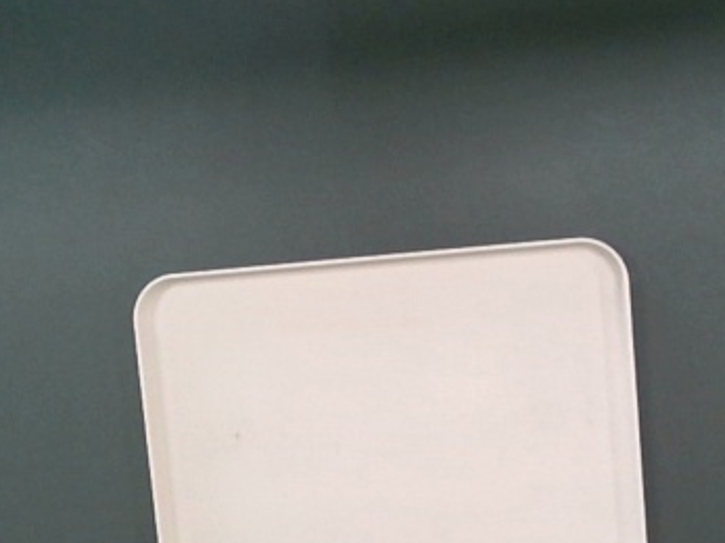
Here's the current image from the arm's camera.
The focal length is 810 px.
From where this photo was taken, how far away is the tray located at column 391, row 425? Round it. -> 0.62 m
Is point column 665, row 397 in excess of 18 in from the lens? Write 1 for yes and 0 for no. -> 1
